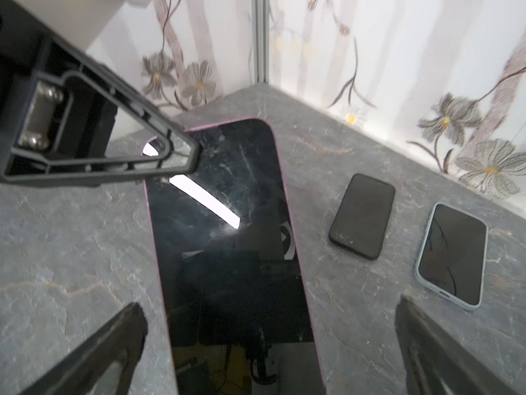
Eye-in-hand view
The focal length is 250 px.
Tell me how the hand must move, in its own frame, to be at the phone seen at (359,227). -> right by 0.140m; down by 0.148m; forward by 0.240m
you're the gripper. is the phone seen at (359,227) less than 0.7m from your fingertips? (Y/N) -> Y
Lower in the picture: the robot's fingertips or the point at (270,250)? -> the robot's fingertips
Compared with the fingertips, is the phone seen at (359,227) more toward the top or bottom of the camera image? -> top
